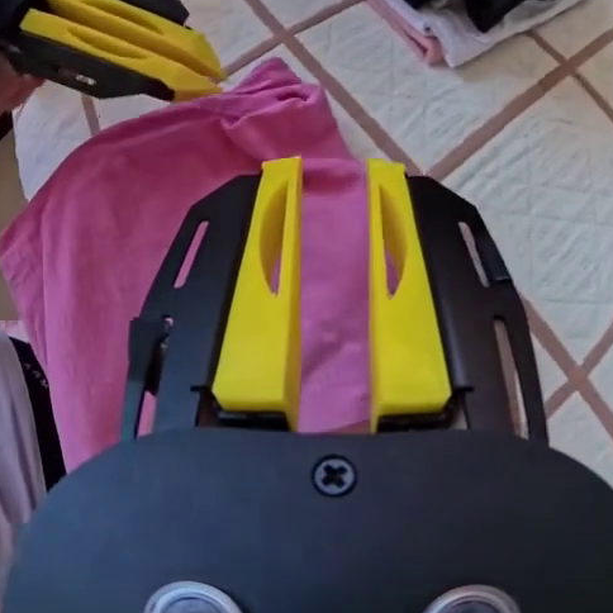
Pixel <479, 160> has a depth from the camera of twenty-three centimetres.
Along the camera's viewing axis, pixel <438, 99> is twenty-three centimetres out.
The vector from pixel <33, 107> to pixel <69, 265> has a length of twenty-six centimetres.
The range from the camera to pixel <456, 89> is twenty-three centimetres.
